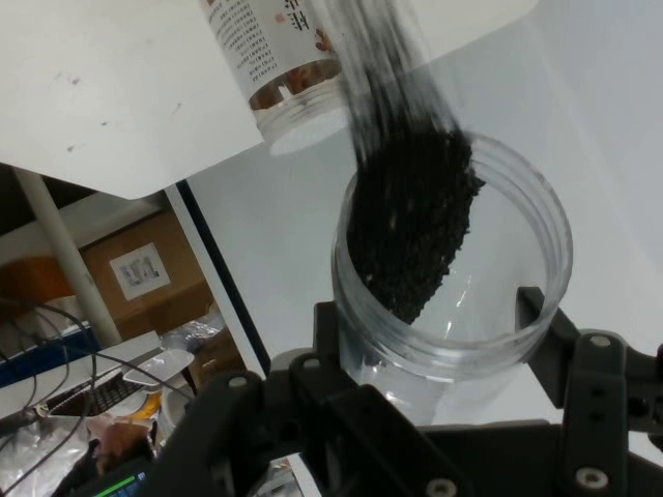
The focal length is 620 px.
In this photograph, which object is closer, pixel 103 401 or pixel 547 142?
pixel 547 142

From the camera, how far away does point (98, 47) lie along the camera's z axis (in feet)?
1.368

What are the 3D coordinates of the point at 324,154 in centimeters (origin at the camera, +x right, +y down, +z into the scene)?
(-1.4, -16.6, 110.8)

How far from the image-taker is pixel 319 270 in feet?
3.722

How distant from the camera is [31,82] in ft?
1.383

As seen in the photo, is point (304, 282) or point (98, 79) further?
point (304, 282)

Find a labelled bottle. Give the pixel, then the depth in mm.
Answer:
(271, 54), 358 mm

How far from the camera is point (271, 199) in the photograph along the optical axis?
1.137 metres

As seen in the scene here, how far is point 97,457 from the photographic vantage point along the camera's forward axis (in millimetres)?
2215

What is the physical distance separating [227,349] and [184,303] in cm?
58.4

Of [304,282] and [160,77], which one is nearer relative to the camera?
[160,77]

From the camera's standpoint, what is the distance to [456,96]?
1033 mm

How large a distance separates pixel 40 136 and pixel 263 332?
708 millimetres

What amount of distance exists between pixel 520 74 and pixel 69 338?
0.938 metres

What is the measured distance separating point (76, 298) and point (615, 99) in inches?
38.38

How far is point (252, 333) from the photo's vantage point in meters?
0.962

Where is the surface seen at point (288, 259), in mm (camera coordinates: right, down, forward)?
(-81, 20, 1143)

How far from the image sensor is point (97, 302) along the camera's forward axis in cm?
114.7
